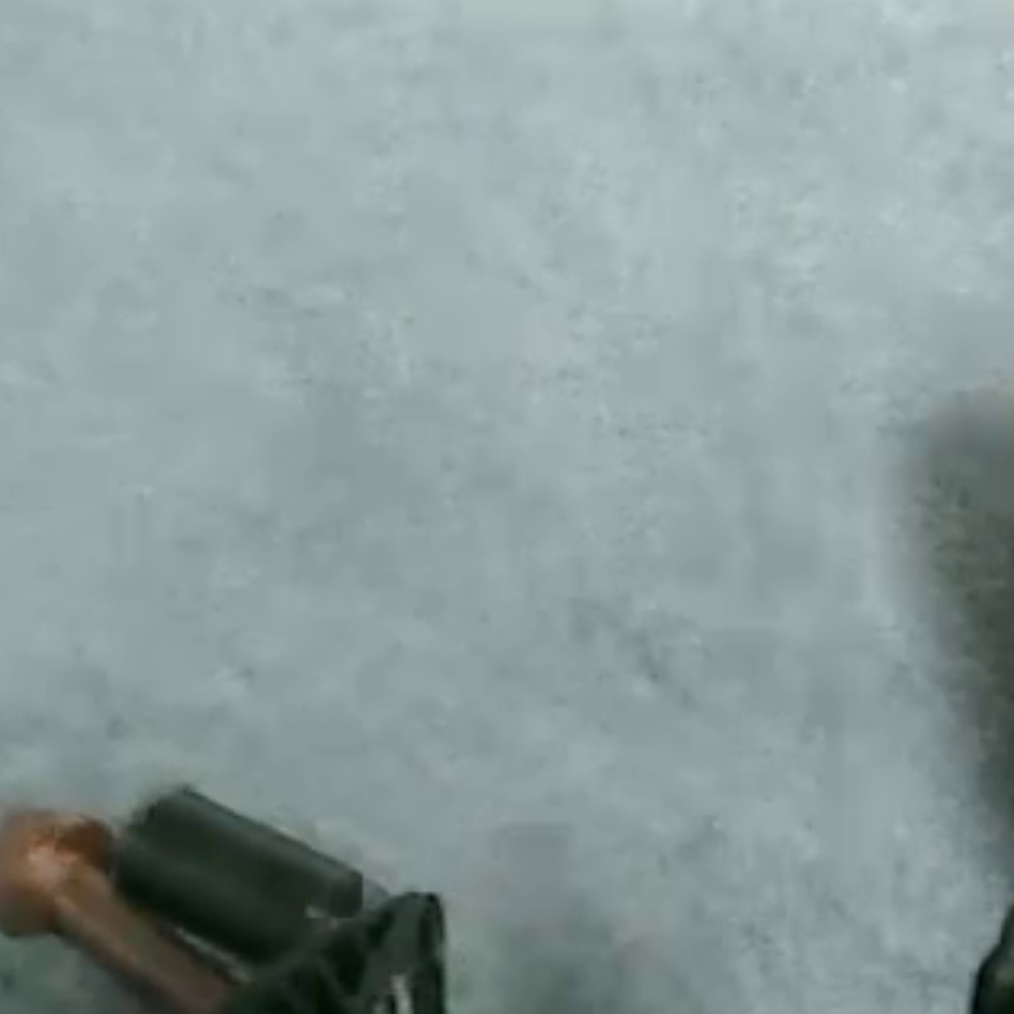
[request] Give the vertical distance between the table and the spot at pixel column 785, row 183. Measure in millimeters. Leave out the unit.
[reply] 0
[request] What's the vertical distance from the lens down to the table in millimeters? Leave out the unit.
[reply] 185
